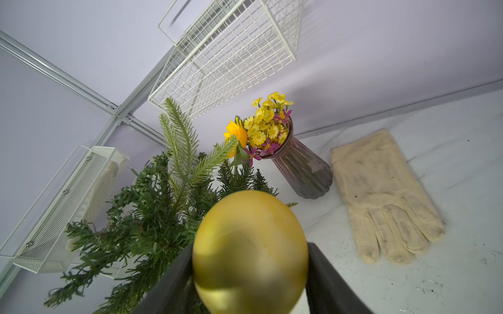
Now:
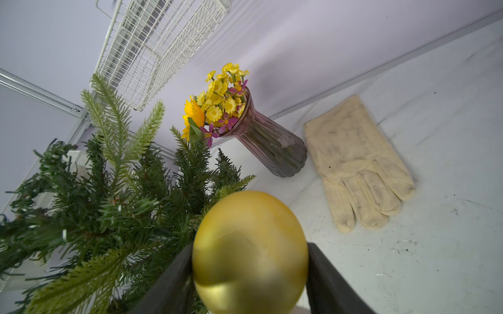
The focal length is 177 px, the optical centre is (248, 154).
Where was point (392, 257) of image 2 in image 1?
[417, 295]
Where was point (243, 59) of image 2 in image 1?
[279, 81]
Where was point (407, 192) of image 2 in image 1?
[436, 234]
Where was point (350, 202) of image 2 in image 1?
[376, 234]
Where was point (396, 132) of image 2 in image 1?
[426, 173]
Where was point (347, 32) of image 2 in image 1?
[385, 71]
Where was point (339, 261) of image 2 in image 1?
[361, 290]
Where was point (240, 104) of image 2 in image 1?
[282, 131]
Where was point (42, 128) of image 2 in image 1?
[80, 121]
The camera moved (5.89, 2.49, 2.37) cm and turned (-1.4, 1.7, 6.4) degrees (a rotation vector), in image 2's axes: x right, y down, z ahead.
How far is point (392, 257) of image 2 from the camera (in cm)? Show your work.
Match in image 1: (417, 295)
Lens distortion: small, but non-square pixels can throw off triangulation
Estimated depth: about 25.8 cm
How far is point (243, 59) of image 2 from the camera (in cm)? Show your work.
Match in image 1: (279, 81)
Lens distortion: small, but non-square pixels can throw off triangulation
Estimated depth: about 43.4 cm
